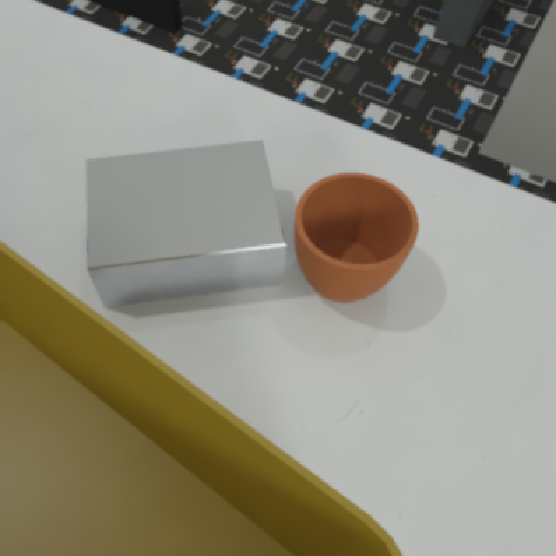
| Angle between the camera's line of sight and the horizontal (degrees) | 57° |
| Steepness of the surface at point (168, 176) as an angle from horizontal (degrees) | 0° |
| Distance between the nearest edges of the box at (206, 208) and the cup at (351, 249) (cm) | 0.6 centimetres |
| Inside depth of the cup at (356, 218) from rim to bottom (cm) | 4.8 centimetres |
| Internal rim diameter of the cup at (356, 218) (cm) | 6.1 centimetres |
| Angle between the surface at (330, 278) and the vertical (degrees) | 5° |
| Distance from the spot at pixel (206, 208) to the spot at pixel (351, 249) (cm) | 9.7 centimetres |
